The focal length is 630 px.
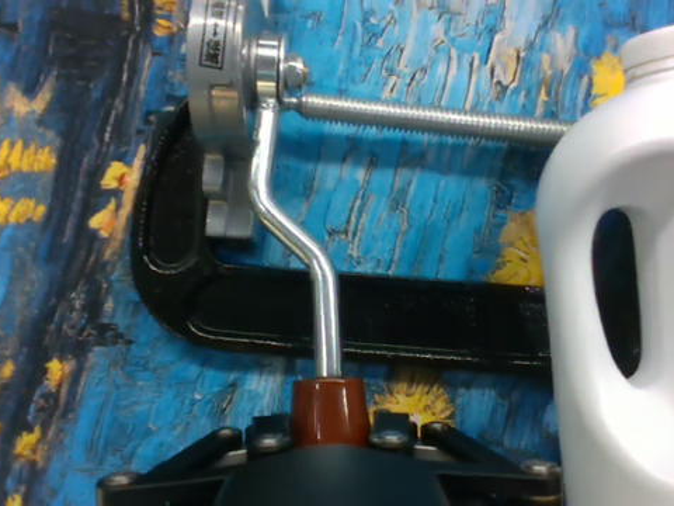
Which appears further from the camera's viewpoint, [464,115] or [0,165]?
[0,165]

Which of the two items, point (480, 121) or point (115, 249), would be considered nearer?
point (480, 121)

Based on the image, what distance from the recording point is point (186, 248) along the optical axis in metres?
0.330

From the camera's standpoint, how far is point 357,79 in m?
0.350

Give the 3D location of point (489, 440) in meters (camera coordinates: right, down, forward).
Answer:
(0.080, 0.099, 0.336)

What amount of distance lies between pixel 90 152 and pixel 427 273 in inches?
7.66

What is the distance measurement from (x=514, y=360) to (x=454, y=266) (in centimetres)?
5.8

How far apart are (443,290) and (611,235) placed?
0.304 feet

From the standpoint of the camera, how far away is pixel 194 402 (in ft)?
1.111

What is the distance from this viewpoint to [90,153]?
1.140 feet

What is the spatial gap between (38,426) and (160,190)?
0.461ft

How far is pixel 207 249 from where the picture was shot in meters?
0.328

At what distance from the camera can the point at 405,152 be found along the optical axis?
13.63 inches

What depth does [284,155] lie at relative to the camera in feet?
1.134

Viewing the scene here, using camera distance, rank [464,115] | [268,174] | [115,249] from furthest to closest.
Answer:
[115,249]
[464,115]
[268,174]

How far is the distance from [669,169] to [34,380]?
31.9cm

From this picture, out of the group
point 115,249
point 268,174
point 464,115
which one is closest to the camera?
point 268,174

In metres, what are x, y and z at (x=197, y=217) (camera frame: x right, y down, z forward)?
(-0.072, -0.019, 0.330)

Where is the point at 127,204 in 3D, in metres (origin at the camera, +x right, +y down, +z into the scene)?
(-0.114, -0.026, 0.346)

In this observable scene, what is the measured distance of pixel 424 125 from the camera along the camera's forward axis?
1.063 feet

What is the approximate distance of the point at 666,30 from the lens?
0.256m

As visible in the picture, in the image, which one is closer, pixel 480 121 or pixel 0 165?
pixel 480 121

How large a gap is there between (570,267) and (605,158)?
0.157 feet
